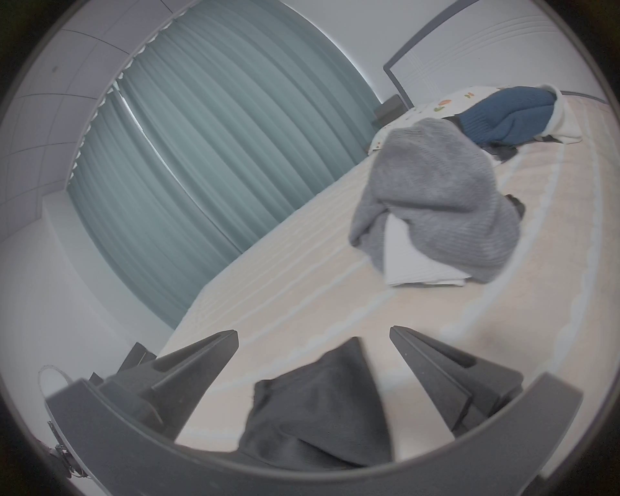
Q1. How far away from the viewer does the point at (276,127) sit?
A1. Seen from the camera, the point at (276,127) lies at a depth of 105.0 cm.

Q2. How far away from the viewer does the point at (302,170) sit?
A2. Seen from the camera, the point at (302,170) lies at a depth of 119.4 cm.

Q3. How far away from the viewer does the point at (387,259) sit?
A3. Seen from the camera, the point at (387,259) lies at a depth of 16.6 cm.

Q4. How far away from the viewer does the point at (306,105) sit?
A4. Seen from the camera, the point at (306,105) lies at a depth of 101.2 cm.

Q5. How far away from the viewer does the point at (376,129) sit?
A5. Seen from the camera, the point at (376,129) lies at a depth of 118.7 cm.

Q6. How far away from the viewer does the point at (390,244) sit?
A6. Seen from the camera, the point at (390,244) lies at a depth of 16.8 cm.

